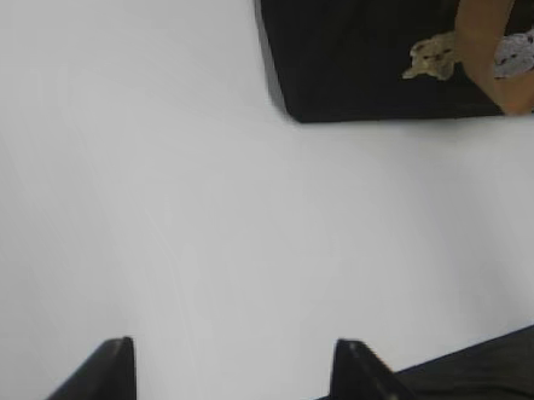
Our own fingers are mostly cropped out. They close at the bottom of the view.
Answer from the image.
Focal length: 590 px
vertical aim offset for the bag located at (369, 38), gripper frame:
up 56mm
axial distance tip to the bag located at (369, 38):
212mm
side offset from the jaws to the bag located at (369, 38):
right 68mm
